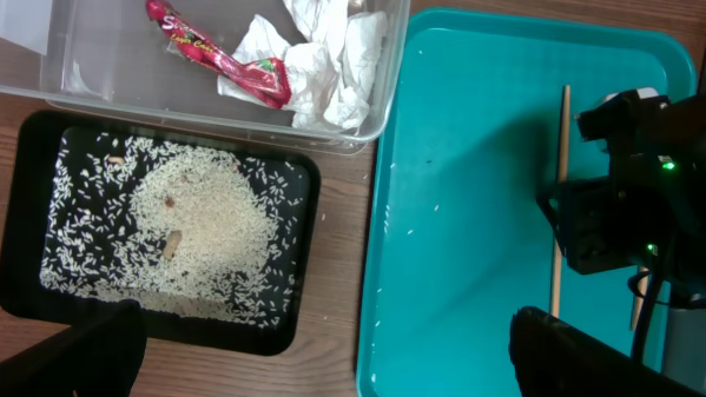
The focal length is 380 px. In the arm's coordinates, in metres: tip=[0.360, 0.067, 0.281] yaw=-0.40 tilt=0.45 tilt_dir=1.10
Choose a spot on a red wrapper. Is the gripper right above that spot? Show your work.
Red wrapper: at (259, 77)
Where the gripper would land: (318, 218)
Offset right in the picture: about -0.053 m
Offset up in the picture: about 0.128 m
Picture right, in the arm's axes = (cos(yaw), sin(yaw)) = (cos(-0.40), sin(-0.40)) = (0.921, -0.389)
Picture up, in the arm's axes = (-sin(yaw), cos(yaw)) = (0.389, 0.921)
Move = offset right * picture right + offset up * picture up = -0.053 * (0.921, -0.389) + 0.128 * (0.389, 0.921) = (0.001, 0.139) m
Target = tip + move = (0.360, 0.067) + (0.001, 0.139) = (0.361, 0.206) m
Length of the move = sqrt(0.001^2 + 0.139^2) = 0.139 m
Lined up (within 0.02 m)? 0.139 >= 0.02, so no
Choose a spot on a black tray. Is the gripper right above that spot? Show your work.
Black tray: at (31, 302)
Where the gripper would land: (318, 218)
Offset right in the picture: about -0.281 m
Offset up in the picture: about -0.084 m
Picture right, in the arm's axes = (cos(yaw), sin(yaw)) = (cos(-0.40), sin(-0.40)) = (0.921, -0.389)
Picture up, in the arm's axes = (-sin(yaw), cos(yaw)) = (0.389, 0.921)
Move = offset right * picture right + offset up * picture up = -0.281 * (0.921, -0.389) + (-0.084) * (0.389, 0.921) = (-0.291, 0.032) m
Target = tip + move = (0.360, 0.067) + (-0.291, 0.032) = (0.069, 0.099) m
Length of the move = sqrt((-0.291)^2 + 0.032^2) = 0.293 m
Lined up (within 0.02 m)? 0.293 >= 0.02, so no
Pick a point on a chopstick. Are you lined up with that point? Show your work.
Chopstick: at (566, 90)
Where the gripper would land: (318, 218)
Offset right in the picture: about 0.248 m
Offset up in the picture: about 0.130 m
Picture right, in the arm's axes = (cos(yaw), sin(yaw)) = (cos(-0.40), sin(-0.40)) = (0.921, -0.389)
Picture up, in the arm's axes = (-sin(yaw), cos(yaw)) = (0.389, 0.921)
Move = offset right * picture right + offset up * picture up = 0.248 * (0.921, -0.389) + 0.130 * (0.389, 0.921) = (0.279, 0.023) m
Target = tip + move = (0.360, 0.067) + (0.279, 0.023) = (0.639, 0.090) m
Length of the move = sqrt(0.279^2 + 0.023^2) = 0.280 m
Lined up (within 0.02 m)? 0.280 >= 0.02, so no
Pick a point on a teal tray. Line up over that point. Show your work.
Teal tray: at (459, 263)
Where the gripper would land: (318, 218)
Offset right in the picture: about 0.141 m
Offset up in the picture: about -0.044 m
Picture right, in the arm's axes = (cos(yaw), sin(yaw)) = (cos(-0.40), sin(-0.40)) = (0.921, -0.389)
Picture up, in the arm's axes = (-sin(yaw), cos(yaw)) = (0.389, 0.921)
Move = offset right * picture right + offset up * picture up = 0.141 * (0.921, -0.389) + (-0.044) * (0.389, 0.921) = (0.113, -0.095) m
Target = tip + move = (0.360, 0.067) + (0.113, -0.095) = (0.473, -0.028) m
Length of the move = sqrt(0.113^2 + (-0.095)^2) = 0.148 m
Lined up before moving (within 0.02 m)? 0.148 >= 0.02, so no
